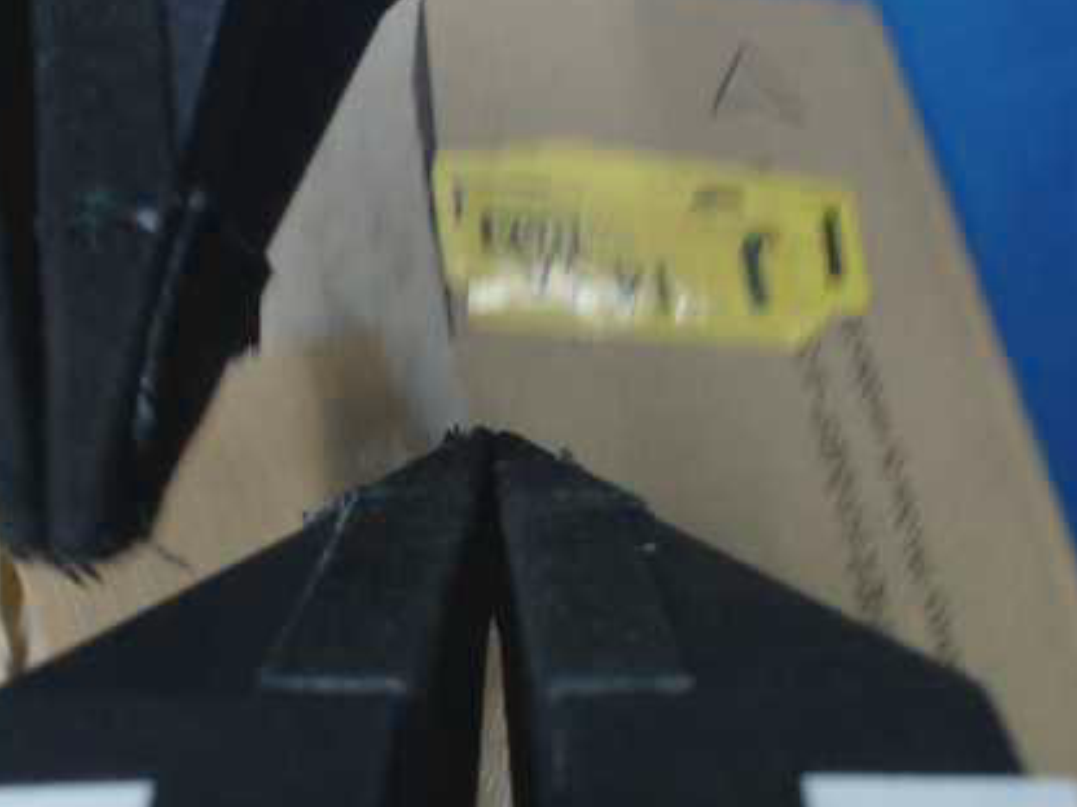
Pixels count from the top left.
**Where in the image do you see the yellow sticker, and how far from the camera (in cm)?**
(656, 241), 23.1 cm

